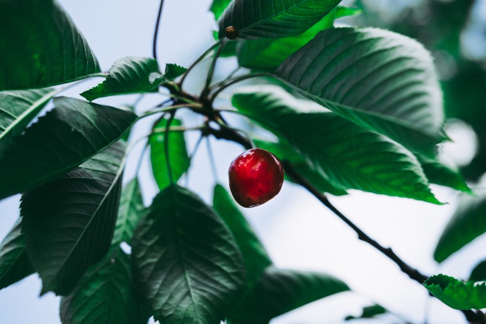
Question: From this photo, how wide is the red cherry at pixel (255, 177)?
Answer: 0.021m

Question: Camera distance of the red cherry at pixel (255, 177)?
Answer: 0.230m

